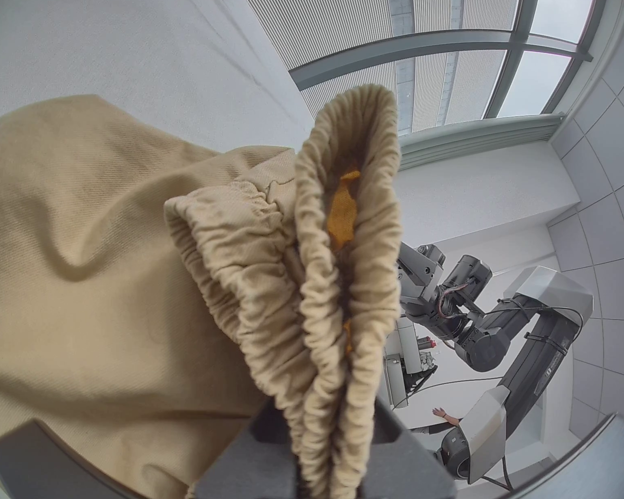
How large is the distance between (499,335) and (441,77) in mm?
1636

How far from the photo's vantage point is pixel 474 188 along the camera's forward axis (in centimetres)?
160.0

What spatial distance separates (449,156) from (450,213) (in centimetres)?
56.3

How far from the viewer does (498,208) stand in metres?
1.515

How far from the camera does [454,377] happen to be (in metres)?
1.953

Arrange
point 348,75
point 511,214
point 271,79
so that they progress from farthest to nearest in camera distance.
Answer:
point 511,214, point 348,75, point 271,79

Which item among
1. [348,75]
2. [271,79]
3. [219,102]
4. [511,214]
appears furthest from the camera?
[511,214]

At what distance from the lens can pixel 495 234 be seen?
5.673 feet

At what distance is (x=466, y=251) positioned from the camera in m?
2.028

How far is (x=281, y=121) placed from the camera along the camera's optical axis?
0.531 m

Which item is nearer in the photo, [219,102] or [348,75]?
[219,102]

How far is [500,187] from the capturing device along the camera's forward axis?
1.521 meters

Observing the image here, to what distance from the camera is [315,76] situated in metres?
0.995

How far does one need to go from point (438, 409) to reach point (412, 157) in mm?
2970

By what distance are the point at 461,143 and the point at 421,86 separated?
73.3 centimetres

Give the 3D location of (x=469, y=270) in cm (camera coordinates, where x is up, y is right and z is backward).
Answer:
(-2.9, 22.4, -25.4)

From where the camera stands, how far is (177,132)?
178 millimetres

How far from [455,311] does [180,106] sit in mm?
433

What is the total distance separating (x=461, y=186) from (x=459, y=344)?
1964mm

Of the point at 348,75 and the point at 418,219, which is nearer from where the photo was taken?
the point at 348,75

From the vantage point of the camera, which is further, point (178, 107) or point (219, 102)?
point (219, 102)

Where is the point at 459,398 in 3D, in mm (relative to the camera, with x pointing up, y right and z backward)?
(-1858, 1835, -1898)

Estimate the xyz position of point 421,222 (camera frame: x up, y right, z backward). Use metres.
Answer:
(0.242, 0.966, -1.720)
